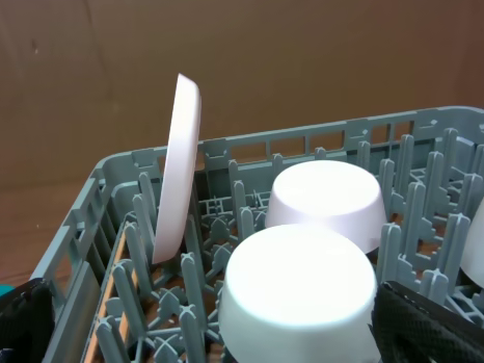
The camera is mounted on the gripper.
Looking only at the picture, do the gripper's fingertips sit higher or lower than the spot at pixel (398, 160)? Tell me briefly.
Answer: In the picture, the gripper's fingertips appear lower than the spot at pixel (398, 160).
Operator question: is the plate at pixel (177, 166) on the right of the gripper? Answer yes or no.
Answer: no
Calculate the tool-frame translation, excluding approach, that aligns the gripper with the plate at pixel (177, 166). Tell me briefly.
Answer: You'd move 2.7 centimetres left and 2.8 centimetres down.
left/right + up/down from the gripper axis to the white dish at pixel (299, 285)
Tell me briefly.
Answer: Shift 5.5 centimetres right and 8.1 centimetres down.
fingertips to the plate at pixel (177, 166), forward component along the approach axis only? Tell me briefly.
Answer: Estimated 15.9 centimetres.
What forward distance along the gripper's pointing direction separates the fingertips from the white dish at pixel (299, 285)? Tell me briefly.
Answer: Approx. 9.3 centimetres.
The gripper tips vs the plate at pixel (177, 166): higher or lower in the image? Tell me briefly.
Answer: The gripper tips are lower in the image.
